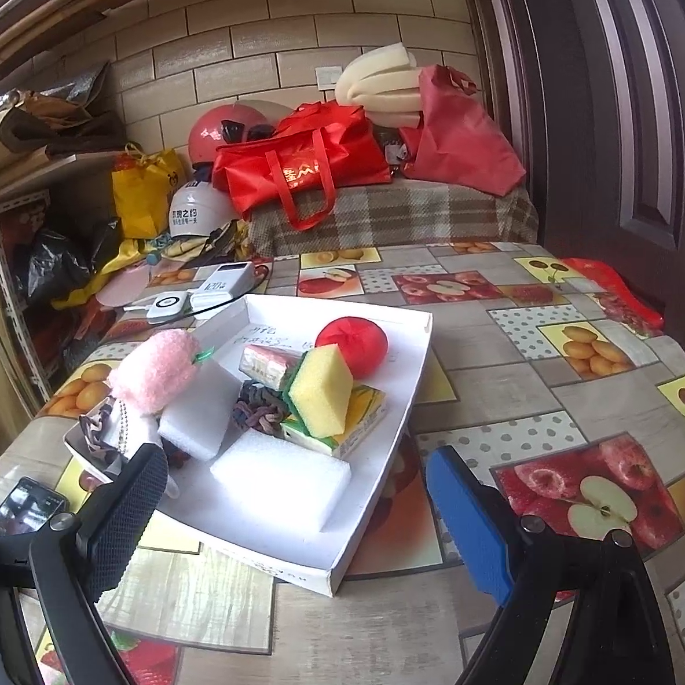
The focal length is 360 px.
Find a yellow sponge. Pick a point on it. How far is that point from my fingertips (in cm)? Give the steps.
Where the fingertips would meet: at (295, 451), depth ≈ 13.1 cm
Yellow sponge: at (318, 393), depth ≈ 22.8 cm
Ahead = object depth − fingertip depth = 22.8 − 13.1 = 9.7 cm
Right of the fingertips ≈ 1.5 cm
Down from the fingertips ≈ -1.3 cm
Distance = √(ahead² + right² + down²) = √(9.7² + 1.5² + (-1.3)²) = 9.9 cm
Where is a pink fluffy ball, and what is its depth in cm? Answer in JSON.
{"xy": [157, 369], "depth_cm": 23.3}
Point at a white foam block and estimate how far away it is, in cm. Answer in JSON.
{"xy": [283, 482], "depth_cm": 23.0}
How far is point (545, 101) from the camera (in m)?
0.54
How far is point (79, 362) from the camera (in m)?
0.96
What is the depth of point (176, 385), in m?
0.24
